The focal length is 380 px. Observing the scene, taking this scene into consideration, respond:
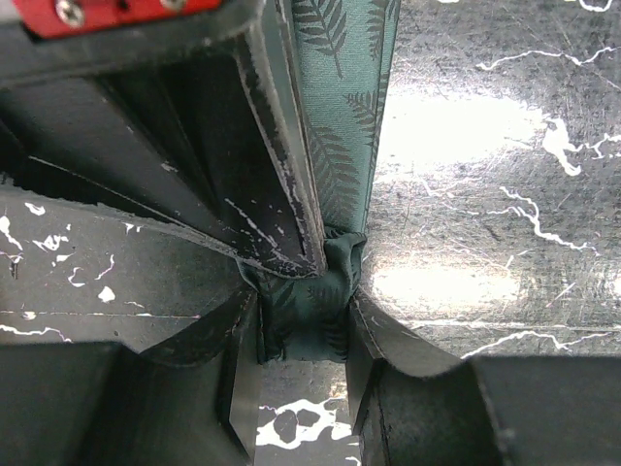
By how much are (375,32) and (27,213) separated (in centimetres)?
15.0

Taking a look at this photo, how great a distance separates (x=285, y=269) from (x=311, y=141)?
0.05 m

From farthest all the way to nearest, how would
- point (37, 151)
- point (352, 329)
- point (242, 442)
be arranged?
point (352, 329) → point (242, 442) → point (37, 151)

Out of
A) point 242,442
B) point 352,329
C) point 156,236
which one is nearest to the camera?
point 242,442

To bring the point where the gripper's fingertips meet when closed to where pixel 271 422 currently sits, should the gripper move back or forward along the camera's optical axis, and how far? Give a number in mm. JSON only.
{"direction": "forward", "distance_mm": 21}

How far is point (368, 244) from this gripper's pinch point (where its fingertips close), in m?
0.03

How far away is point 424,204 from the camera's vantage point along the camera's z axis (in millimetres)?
148

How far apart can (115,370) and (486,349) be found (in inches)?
6.25

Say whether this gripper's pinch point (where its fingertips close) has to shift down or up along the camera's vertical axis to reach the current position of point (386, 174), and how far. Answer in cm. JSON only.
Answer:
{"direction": "up", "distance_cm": 4.3}

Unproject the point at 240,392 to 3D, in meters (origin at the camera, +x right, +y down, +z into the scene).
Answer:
(-0.017, 0.037, 0.089)

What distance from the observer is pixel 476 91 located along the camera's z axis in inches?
5.44

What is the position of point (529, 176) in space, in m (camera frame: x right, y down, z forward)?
(0.084, -0.023, 0.145)

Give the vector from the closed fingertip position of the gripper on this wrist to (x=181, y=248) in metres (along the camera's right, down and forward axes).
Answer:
(-0.051, -0.015, 0.003)

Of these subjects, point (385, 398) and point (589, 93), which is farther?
point (589, 93)

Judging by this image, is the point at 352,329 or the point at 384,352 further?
the point at 352,329

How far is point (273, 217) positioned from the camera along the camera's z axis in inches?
3.46

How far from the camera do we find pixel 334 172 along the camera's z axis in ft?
0.44

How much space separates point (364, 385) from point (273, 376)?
74 millimetres

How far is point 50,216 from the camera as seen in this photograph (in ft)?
0.49

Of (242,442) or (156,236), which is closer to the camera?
(242,442)

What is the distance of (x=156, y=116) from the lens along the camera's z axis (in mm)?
61

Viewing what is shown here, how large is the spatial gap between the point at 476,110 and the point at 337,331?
0.10 metres

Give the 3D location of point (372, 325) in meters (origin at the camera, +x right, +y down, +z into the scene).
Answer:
(0.016, 0.023, 0.098)

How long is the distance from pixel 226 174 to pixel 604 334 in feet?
0.57

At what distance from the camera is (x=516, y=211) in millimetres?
148

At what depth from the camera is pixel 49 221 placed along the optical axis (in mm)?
151

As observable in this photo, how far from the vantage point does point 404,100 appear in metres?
0.14
